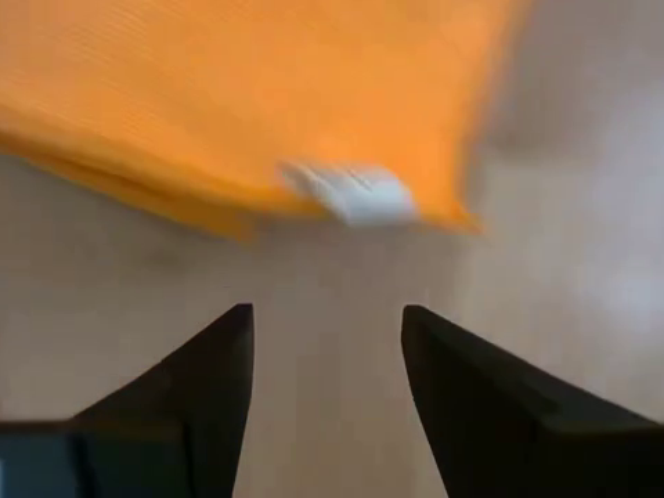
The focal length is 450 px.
Checking: how far is the white tag at (352,194) from my camera right now? [cm]
12.0
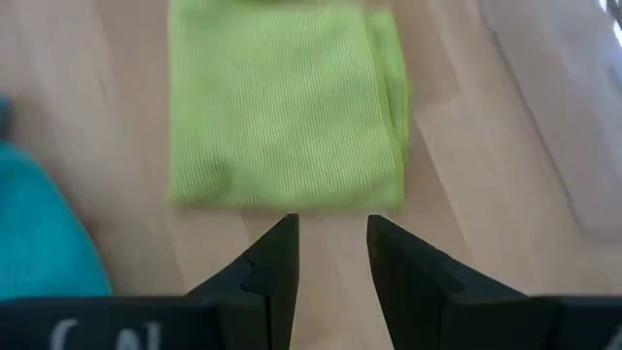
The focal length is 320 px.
Checking: how far is the folded lime green towel at (287,107) from my camera right now? [cm]
21.6
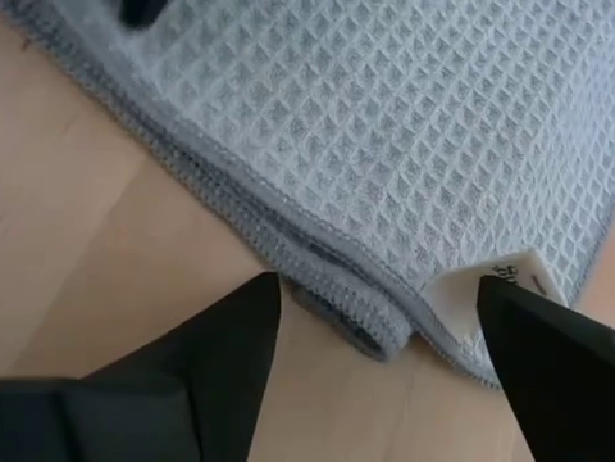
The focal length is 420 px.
Checking: how far is the spot at pixel (336,238) from my camera right now? [cm]
11.9
